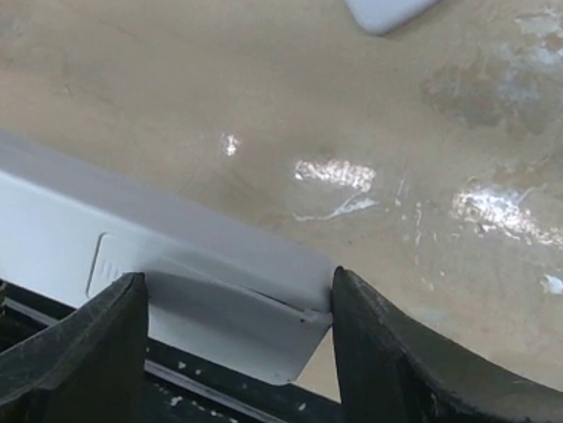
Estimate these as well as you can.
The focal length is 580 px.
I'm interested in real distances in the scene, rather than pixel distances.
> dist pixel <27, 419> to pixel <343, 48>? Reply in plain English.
The real-world distance between pixel <27, 419> and pixel <343, 48> is approximately 254 millimetres.
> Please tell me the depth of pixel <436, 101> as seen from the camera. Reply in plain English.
Pixel <436, 101> has a depth from the camera of 279 millimetres.
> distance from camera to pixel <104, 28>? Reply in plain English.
The camera sees pixel <104, 28> at a depth of 338 millimetres.
